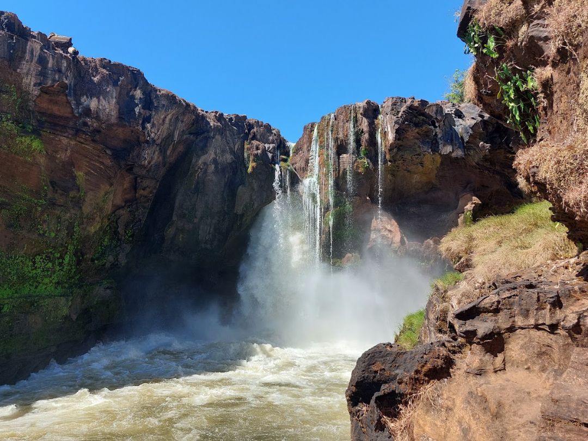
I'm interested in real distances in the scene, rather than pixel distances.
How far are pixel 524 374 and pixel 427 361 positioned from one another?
3.53 ft

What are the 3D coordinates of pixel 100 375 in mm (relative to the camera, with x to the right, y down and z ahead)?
(-5948, 4790, 11758)

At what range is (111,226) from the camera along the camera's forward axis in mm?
16266

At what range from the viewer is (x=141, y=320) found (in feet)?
60.3

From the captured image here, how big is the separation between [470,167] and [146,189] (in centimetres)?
1481

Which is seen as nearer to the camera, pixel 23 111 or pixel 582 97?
pixel 582 97

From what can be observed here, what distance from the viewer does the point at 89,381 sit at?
11.2 m

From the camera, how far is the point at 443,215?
59.7 feet

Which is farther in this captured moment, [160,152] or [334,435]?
[160,152]

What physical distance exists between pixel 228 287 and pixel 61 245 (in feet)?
30.5

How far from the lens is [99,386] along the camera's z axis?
34.7 ft

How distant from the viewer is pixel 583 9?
4.33 m

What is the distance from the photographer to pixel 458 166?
18.0m

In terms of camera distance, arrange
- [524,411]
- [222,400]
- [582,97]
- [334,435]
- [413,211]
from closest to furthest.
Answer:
[524,411] → [582,97] → [334,435] → [222,400] → [413,211]

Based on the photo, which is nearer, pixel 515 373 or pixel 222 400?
pixel 515 373

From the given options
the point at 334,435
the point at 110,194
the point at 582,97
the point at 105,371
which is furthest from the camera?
the point at 110,194

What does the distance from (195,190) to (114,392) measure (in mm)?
10933

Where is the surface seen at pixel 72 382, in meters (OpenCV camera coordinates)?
(-6.46, 4.72, 11.11)

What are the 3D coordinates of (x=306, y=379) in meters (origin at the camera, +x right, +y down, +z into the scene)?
(0.37, 4.55, 10.91)

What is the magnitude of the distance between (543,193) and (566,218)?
373 mm

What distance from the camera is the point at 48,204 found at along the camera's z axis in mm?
13148

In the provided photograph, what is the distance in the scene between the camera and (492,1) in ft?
20.4

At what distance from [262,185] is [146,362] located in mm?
10357
